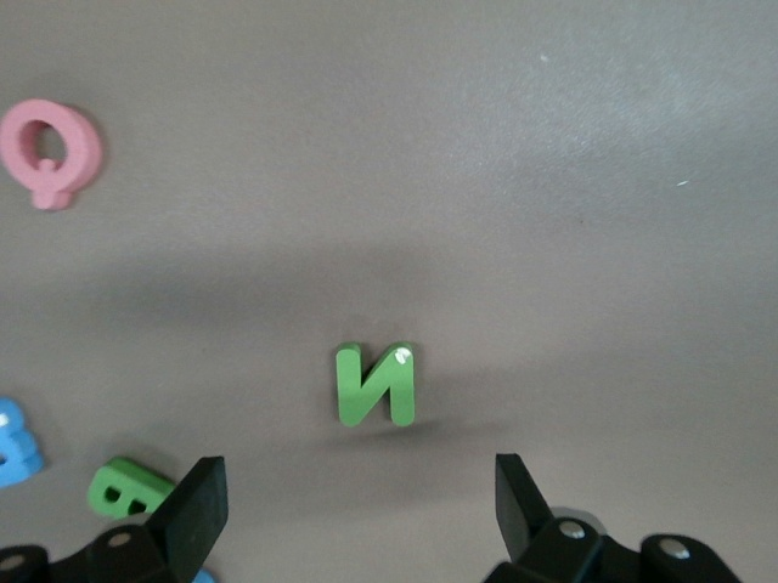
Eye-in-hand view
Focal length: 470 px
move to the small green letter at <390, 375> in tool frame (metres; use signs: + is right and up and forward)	(0.011, 0.026, 0.021)
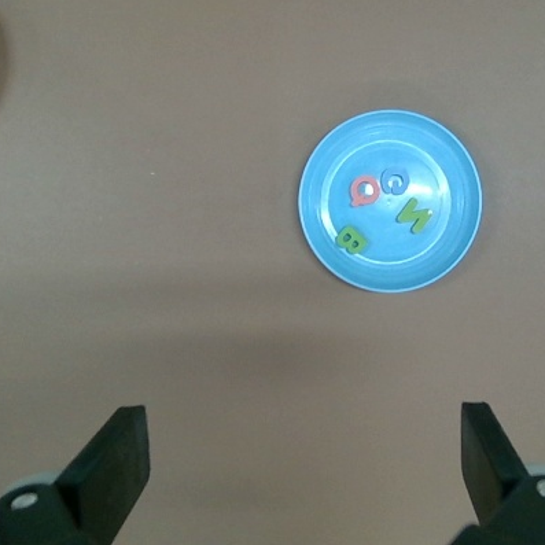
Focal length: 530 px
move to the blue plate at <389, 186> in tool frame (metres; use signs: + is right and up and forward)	(0.070, 0.046, 0.436)
